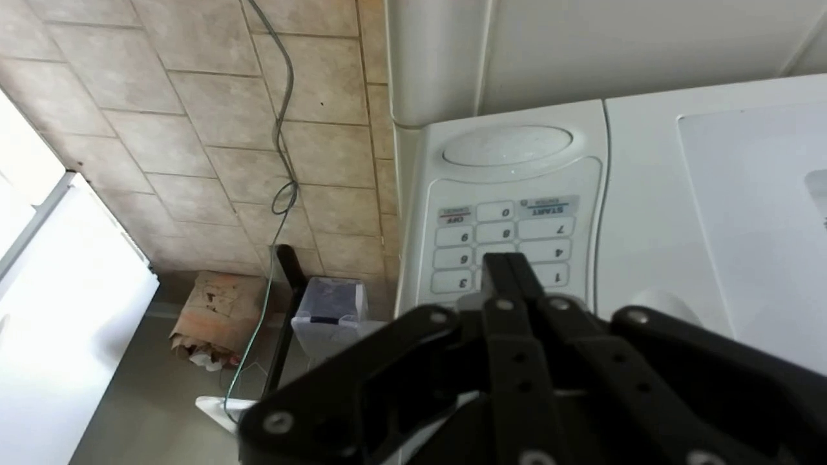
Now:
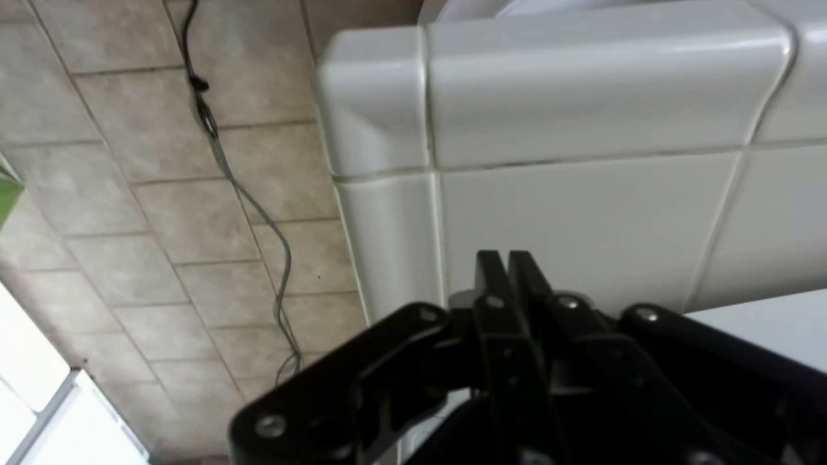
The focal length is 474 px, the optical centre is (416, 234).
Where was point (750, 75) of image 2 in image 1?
out of view
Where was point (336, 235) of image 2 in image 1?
[343, 58]
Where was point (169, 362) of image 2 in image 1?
[165, 176]
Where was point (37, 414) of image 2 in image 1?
[36, 208]
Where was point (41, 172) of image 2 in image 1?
out of view
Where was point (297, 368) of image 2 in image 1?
[293, 198]
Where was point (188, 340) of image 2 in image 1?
[184, 155]
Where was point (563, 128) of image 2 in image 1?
out of view
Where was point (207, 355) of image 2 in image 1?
[203, 173]
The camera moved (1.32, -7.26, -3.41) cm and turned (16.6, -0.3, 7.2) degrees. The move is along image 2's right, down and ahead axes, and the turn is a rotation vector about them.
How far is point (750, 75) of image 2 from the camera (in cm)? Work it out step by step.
Match in image 1: out of view, so can't triangulate
Estimated depth ≈ 20.6 cm
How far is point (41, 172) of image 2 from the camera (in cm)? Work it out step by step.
Match in image 1: out of view, so can't triangulate
Estimated depth ≈ 136.5 cm
